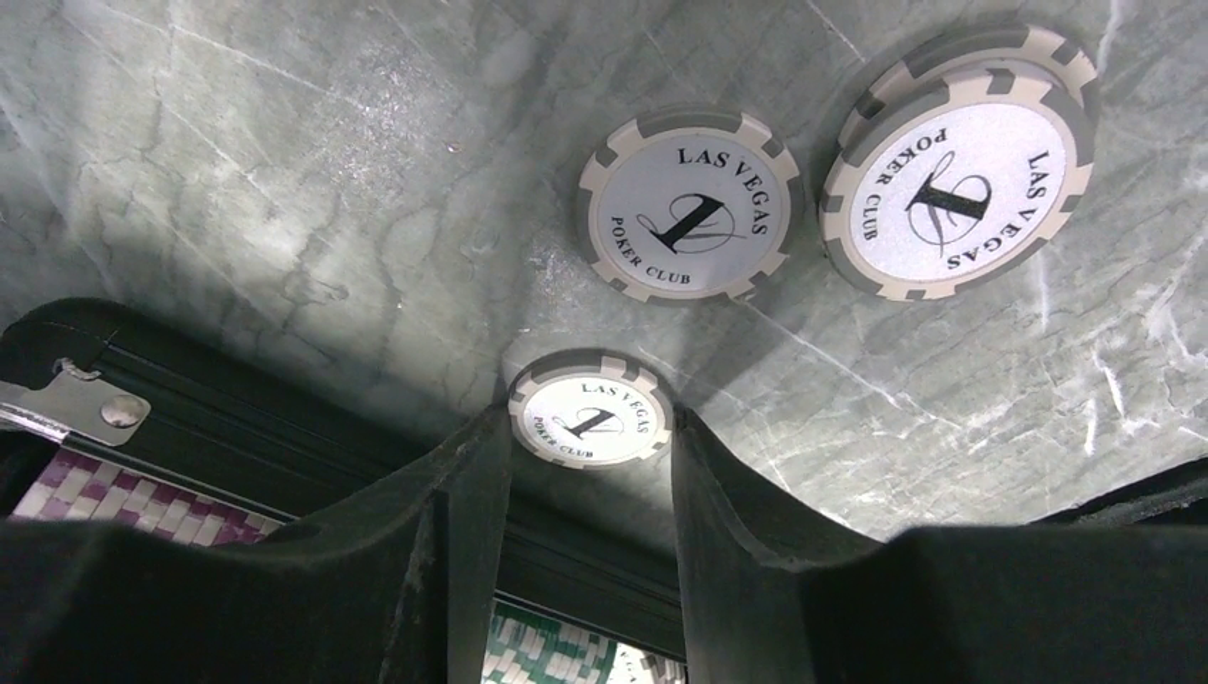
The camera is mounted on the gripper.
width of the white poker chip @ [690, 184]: 39mm
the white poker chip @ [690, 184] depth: 104mm
